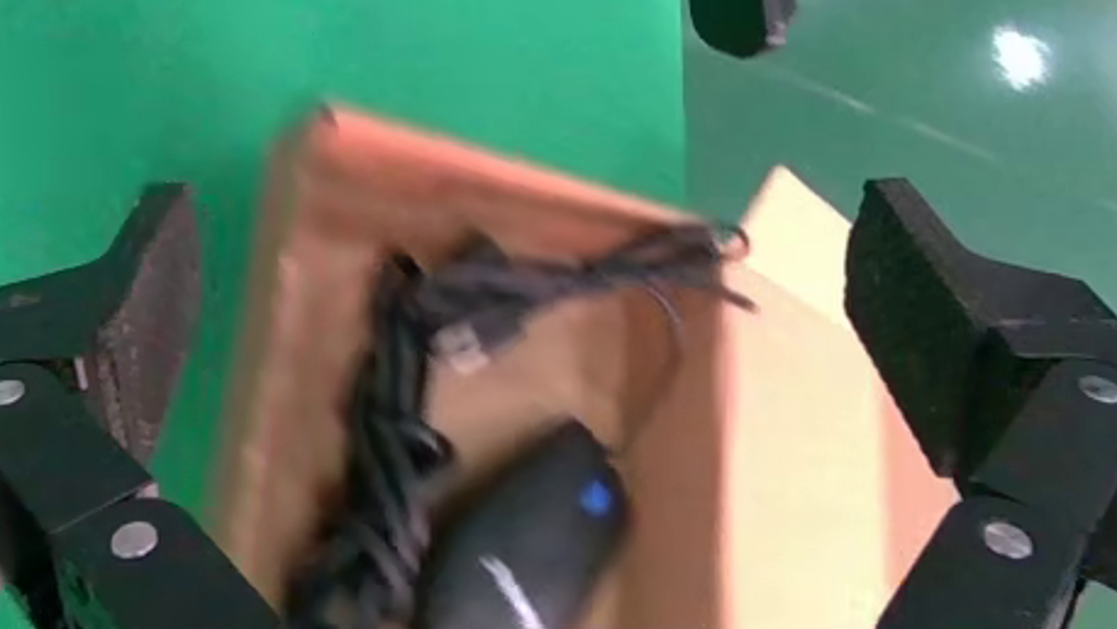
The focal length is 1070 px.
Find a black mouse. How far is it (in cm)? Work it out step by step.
Pixel: (523, 535)
Edge pixels: (465, 502), (582, 620)
Span in pixels = √((582 - 465)² + (620 - 502)²) = 166 px
True span ≈ 6.3 cm
Depth = focal length × true span / span in pixels = 1070 × 6.3 / 166 = 40.6 cm
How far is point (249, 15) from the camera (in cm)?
38.8
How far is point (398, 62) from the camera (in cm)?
41.5
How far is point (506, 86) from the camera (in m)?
0.441
